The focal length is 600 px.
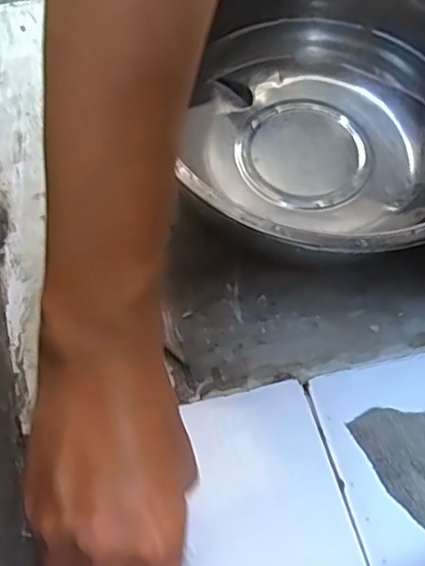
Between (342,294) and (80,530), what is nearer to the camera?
(80,530)

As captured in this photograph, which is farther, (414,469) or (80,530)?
(414,469)

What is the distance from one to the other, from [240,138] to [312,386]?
7.00 inches

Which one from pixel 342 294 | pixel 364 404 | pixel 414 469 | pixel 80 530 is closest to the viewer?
pixel 80 530

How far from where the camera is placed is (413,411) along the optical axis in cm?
35.7

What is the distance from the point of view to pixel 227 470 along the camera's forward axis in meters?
0.34

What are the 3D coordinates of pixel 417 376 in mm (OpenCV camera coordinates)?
(122, 57, 368)

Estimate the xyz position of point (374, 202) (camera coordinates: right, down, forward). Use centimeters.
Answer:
(10.5, -5.2, 40.7)

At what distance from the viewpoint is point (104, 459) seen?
0.23 meters

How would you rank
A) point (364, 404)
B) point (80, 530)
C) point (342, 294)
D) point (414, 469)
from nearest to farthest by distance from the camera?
point (80, 530) → point (414, 469) → point (364, 404) → point (342, 294)

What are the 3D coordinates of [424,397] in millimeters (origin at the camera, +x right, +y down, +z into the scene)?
(124, 68, 361)

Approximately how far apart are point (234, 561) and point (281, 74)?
0.33 m

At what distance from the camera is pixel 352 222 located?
39.6 cm

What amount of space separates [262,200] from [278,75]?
0.10 m

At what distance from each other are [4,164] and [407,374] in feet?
1.05

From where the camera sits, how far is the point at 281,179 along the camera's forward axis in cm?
41.2

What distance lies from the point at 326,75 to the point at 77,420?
1.052 ft

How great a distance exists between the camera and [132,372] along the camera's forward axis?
24.0cm

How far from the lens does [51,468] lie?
234 millimetres

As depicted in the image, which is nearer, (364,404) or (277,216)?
(364,404)

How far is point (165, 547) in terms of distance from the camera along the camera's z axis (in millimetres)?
224

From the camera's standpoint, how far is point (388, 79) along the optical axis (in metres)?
0.44

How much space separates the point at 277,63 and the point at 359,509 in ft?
1.00
